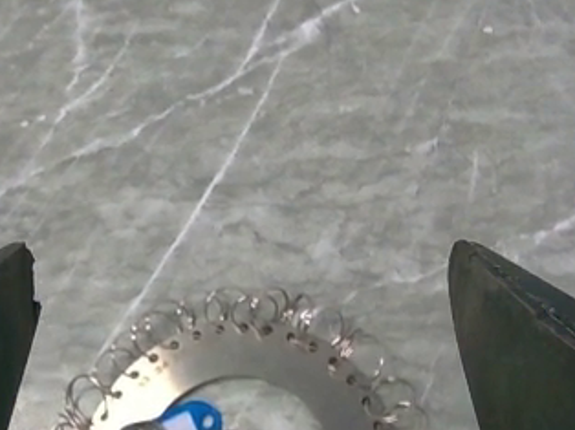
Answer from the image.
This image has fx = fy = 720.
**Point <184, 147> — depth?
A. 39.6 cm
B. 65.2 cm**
A. 39.6 cm

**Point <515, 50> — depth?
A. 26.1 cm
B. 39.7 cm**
B. 39.7 cm

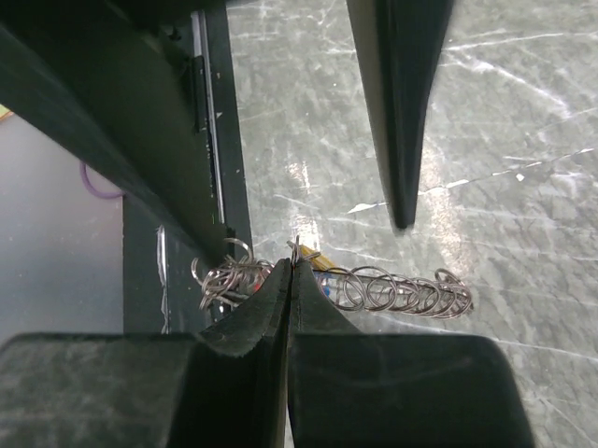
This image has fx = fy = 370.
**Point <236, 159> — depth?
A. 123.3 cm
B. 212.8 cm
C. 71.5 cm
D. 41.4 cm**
D. 41.4 cm

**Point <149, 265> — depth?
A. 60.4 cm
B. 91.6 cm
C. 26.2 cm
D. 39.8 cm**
D. 39.8 cm

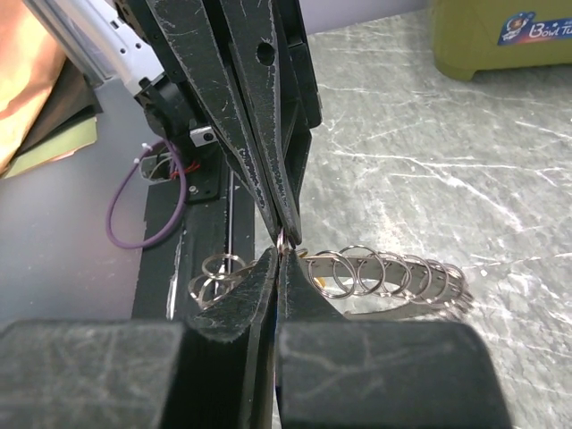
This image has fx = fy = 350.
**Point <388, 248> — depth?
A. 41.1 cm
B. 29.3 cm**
A. 41.1 cm

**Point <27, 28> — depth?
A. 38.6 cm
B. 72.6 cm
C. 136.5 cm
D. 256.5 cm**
B. 72.6 cm

